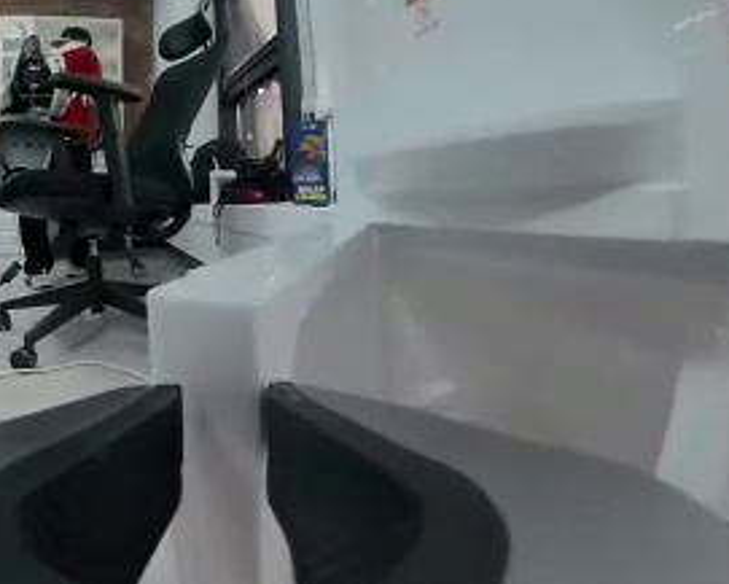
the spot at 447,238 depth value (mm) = 287
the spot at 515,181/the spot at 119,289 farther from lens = spot at 119,289
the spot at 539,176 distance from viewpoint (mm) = 197
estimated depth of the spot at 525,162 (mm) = 197
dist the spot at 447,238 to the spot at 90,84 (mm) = 902
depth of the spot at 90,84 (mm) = 708
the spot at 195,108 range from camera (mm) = 1102
